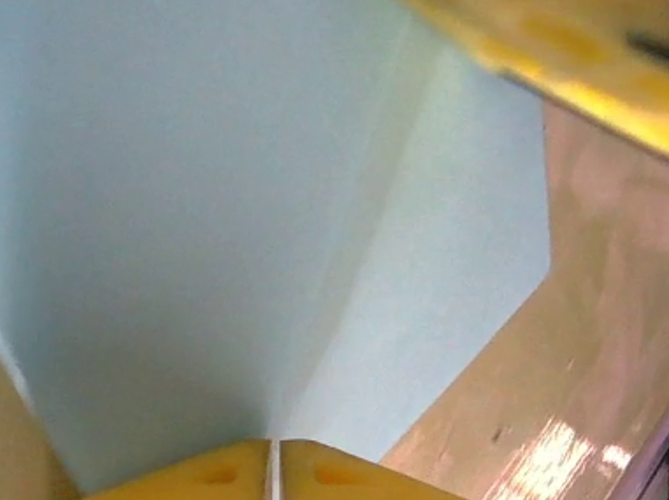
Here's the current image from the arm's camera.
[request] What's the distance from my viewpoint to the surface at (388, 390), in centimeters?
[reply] 11.5cm
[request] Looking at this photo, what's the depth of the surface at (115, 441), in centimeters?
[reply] 7.7cm
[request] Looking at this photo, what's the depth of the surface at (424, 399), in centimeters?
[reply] 12.4cm
